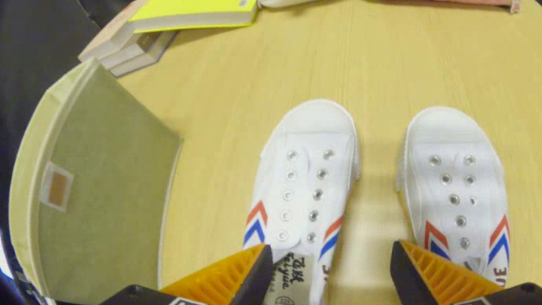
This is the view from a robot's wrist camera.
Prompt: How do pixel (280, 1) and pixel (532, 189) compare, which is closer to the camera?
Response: Pixel (532, 189)

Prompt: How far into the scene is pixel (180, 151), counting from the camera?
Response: 332 mm

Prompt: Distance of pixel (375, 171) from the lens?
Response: 217 mm

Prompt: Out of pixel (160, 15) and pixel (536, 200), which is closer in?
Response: Pixel (536, 200)

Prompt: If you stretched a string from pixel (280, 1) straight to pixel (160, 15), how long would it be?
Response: 233 mm

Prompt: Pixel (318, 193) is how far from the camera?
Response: 177 mm

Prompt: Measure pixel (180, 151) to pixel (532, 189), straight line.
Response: 409 mm

